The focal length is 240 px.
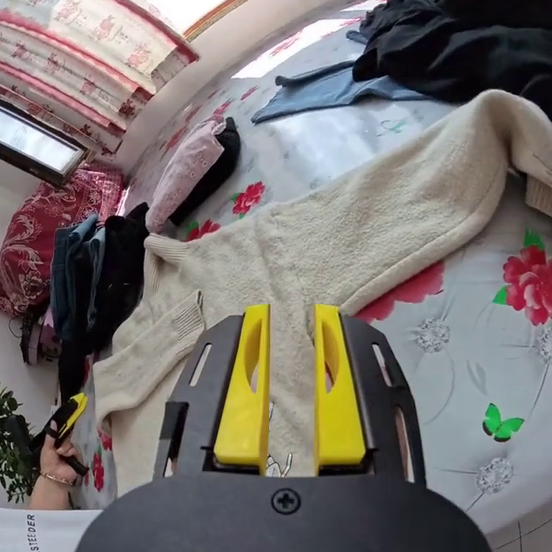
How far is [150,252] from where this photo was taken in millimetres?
536

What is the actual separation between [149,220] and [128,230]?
84mm

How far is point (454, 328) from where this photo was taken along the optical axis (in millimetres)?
185

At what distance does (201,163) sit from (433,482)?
60.6 cm

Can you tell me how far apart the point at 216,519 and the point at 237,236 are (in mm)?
398

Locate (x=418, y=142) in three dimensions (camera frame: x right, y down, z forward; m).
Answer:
(0.178, -0.176, 0.259)

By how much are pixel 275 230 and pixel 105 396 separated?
518 mm

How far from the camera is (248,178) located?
484 millimetres

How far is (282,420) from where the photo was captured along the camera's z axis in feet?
0.76

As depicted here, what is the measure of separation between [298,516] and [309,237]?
303 mm

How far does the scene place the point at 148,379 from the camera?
14.90 inches

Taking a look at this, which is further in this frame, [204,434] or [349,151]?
[349,151]

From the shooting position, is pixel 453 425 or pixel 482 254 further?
pixel 482 254

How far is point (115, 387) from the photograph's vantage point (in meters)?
0.44

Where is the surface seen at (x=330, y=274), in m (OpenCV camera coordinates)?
(0.062, -0.002, 0.274)

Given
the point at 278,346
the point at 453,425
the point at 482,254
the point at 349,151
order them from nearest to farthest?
the point at 453,425
the point at 482,254
the point at 278,346
the point at 349,151

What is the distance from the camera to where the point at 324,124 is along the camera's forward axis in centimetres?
41.9

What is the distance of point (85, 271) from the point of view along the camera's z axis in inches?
20.58

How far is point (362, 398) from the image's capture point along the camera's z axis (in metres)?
0.07

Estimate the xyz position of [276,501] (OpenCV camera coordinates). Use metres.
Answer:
(0.000, 0.049, 0.039)

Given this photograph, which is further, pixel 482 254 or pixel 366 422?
pixel 482 254

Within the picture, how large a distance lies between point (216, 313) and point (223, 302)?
0.02m

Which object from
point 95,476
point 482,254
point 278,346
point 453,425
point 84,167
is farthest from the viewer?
point 84,167
